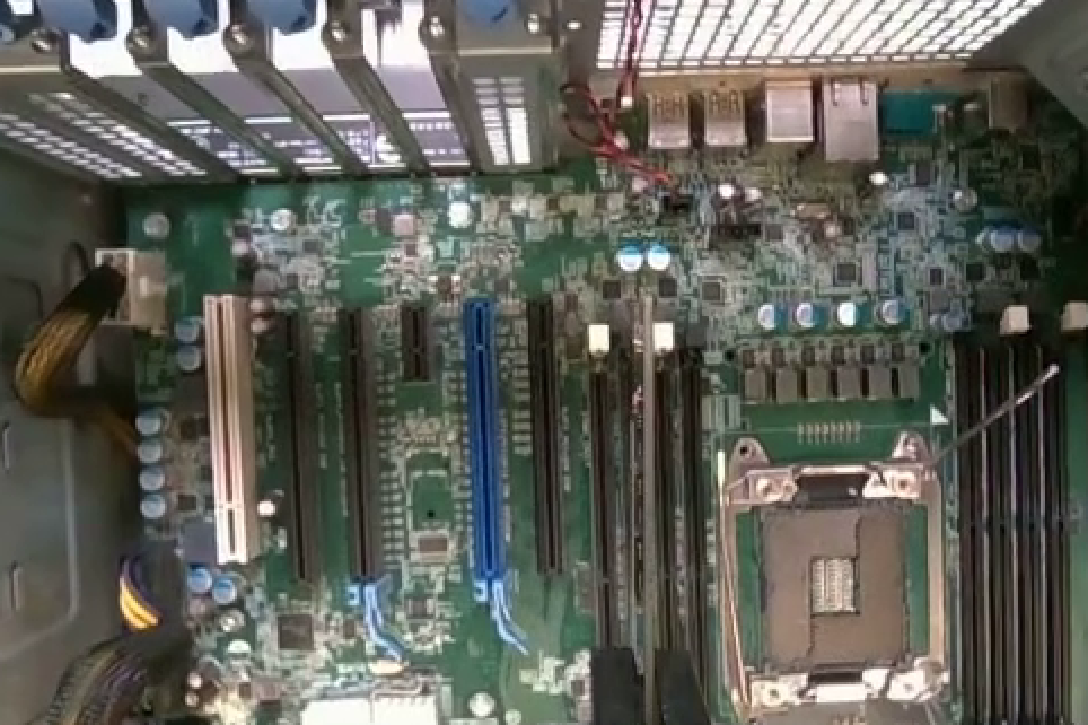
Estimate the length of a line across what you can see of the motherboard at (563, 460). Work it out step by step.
Actual size: about 31.5 cm
Edge pixels: (140, 471), (1083, 448)
Apparent size = sqrt((1083 - 140)^2 + (471 - 448)^2) = 943 px
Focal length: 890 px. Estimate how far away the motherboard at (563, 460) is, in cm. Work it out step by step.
Distance from the camera = focal length * actual size / apparent size = 890 * 31.5 / 943 = 29.7 cm
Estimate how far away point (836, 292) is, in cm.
29.9
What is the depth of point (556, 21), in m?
0.187
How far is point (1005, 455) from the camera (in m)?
0.301
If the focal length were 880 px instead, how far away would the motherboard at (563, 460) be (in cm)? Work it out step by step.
Distance from the camera = focal length * actual size / apparent size = 880 * 31.5 / 943 = 29.4 cm
